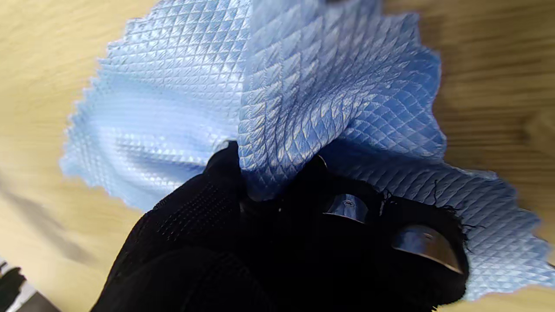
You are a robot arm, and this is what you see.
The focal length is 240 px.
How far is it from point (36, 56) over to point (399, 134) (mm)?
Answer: 206 mm
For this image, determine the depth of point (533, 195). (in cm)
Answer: 7.9 cm
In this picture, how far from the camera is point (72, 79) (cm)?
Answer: 14.0 cm
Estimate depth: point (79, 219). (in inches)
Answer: 10.0 in
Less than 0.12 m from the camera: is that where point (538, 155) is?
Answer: Yes
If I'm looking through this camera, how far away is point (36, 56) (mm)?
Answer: 140 mm
